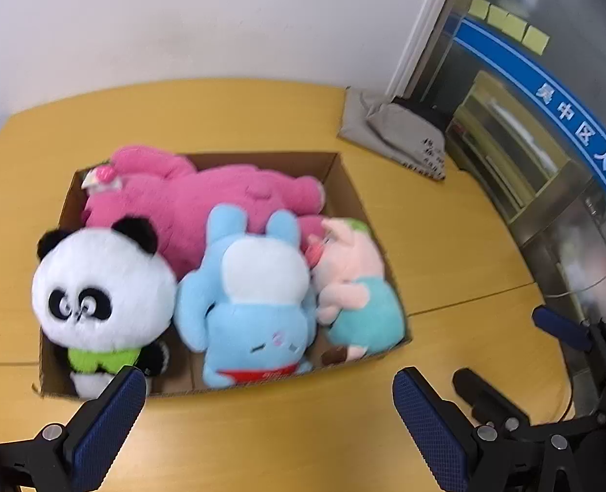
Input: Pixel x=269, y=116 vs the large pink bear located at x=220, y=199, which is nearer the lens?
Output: large pink bear located at x=220, y=199
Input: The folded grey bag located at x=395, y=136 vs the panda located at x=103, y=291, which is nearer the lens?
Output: panda
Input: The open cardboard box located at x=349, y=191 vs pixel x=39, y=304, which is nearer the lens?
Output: pixel x=39, y=304
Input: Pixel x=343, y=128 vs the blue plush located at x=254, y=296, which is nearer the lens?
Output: blue plush located at x=254, y=296
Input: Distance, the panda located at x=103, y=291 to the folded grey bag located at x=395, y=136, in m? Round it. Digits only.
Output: 0.73
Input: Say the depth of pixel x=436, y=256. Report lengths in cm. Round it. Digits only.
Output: 56
